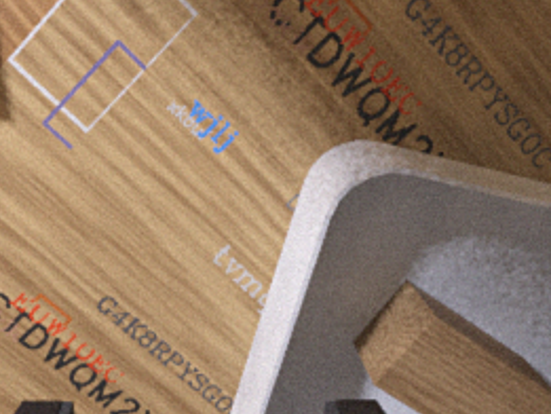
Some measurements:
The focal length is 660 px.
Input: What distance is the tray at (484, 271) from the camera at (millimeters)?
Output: Looks like 320 millimeters.
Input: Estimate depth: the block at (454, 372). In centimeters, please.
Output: The block at (454, 372) sits about 29.1 centimeters away.
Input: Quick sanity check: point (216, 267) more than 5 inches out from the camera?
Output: Yes
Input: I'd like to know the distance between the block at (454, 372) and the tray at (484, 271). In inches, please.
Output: Roughly 2.1 inches in a straight line.
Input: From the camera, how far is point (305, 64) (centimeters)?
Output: It's about 28.1 centimeters away.
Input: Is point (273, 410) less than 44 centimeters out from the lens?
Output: Yes
